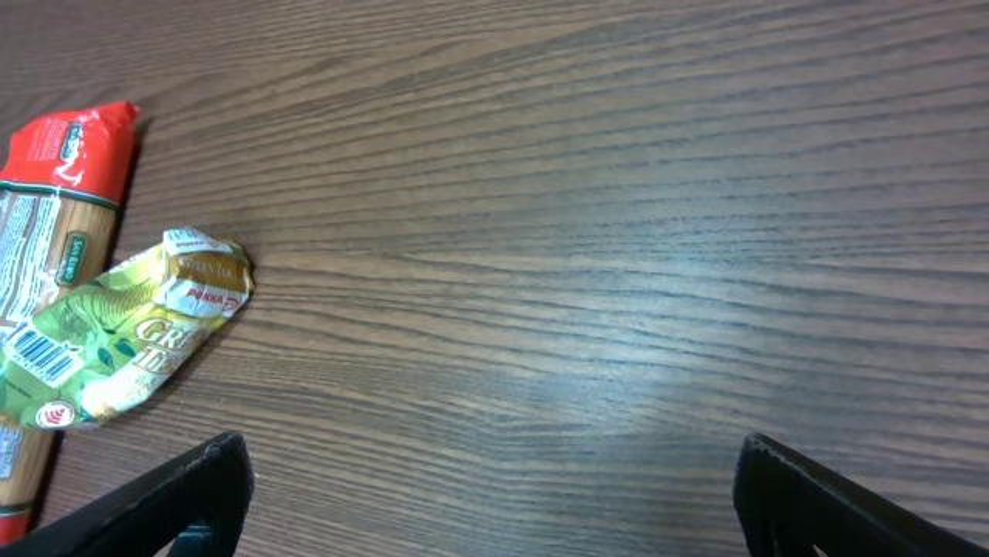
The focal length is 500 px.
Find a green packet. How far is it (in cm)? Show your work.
Location: (90, 355)
Edges: (88, 283), (156, 387)
Apparent size = √((156 - 88)² + (387 - 283)²) = 124 px
Physical size ≈ 6.3 cm
Distance from the camera = focal length × physical size / apparent size = 500 × 6.3 / 124 = 25.4 cm
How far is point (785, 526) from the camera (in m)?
0.08
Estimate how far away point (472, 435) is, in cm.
22.6
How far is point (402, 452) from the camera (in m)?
0.23
